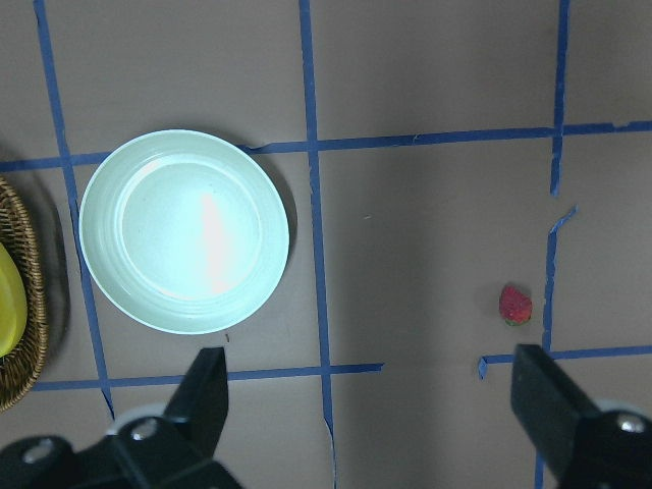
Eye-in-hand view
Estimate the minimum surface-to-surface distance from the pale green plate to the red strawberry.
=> Around 0.221 m
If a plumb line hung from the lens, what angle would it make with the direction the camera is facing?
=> Around 13°
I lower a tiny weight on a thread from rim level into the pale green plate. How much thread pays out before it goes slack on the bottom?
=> Around 0.015 m
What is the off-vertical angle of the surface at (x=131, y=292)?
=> Around 68°
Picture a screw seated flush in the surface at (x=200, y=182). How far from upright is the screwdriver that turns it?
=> Around 4°
